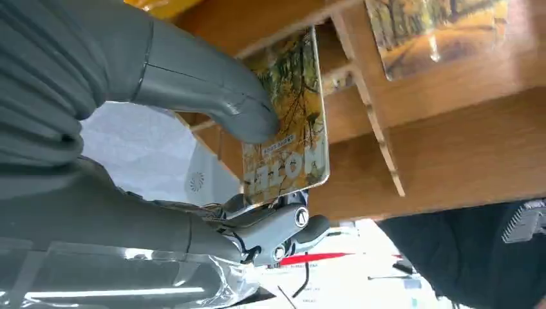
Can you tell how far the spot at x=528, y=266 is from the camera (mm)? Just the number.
551
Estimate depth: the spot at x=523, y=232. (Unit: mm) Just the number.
560
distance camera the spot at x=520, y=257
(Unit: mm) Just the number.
558
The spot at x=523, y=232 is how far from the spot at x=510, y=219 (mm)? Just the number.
32
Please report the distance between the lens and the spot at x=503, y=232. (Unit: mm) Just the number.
570
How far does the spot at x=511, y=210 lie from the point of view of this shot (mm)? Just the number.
570
